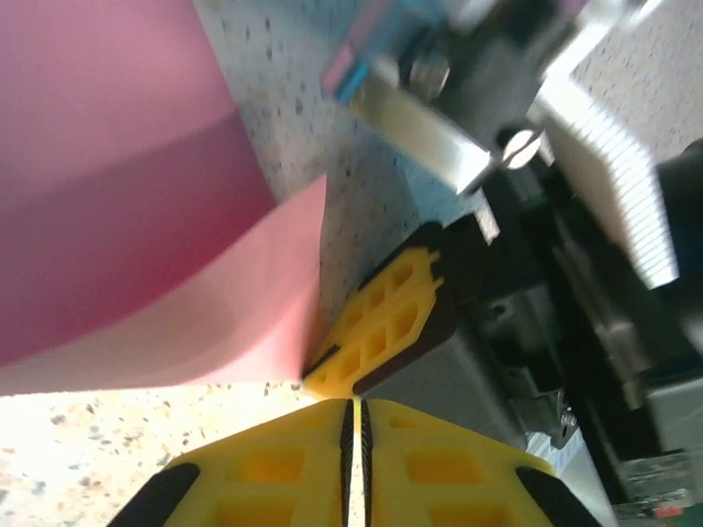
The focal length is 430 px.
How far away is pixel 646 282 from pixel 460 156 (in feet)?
0.14

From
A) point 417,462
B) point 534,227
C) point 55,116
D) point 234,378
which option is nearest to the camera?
point 417,462

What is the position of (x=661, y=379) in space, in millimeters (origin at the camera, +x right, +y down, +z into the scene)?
(51, 19, 70)

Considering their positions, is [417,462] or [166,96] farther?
[166,96]

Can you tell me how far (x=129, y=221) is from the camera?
0.10m

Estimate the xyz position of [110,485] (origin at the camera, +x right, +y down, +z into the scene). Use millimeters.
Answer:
(-66, 61, 115)

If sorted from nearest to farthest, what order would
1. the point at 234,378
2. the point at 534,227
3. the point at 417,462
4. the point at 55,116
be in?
the point at 417,462
the point at 55,116
the point at 534,227
the point at 234,378

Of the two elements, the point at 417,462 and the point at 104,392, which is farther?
the point at 104,392

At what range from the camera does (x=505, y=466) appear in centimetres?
6.2

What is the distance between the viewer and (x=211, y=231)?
0.12 metres

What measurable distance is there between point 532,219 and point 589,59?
0.575ft

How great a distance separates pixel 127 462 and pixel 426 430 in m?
0.09

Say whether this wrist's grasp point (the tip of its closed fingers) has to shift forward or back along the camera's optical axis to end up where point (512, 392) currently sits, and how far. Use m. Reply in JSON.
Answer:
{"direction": "forward", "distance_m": 0.023}

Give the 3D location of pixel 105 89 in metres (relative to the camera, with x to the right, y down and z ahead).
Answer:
(-0.054, -0.038, 0.094)

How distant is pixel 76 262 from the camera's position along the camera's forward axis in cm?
9.8

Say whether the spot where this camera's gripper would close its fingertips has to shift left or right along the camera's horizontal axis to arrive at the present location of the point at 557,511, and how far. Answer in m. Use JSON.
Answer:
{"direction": "right", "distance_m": 0.024}

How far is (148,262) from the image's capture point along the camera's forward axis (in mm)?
108

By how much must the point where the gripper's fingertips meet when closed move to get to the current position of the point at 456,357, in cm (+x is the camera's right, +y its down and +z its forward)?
(2.4, -1.2, 0.8)

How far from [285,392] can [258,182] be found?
7.2 centimetres

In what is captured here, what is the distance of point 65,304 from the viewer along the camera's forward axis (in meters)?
0.10

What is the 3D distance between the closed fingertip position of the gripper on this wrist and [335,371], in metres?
0.04

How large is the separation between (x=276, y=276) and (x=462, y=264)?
0.185 ft

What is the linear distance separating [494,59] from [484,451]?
2.39 inches

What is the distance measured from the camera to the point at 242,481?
0.06 m

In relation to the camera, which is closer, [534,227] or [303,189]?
[534,227]

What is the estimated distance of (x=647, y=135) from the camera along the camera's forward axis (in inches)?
12.27

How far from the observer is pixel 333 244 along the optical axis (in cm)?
14.5
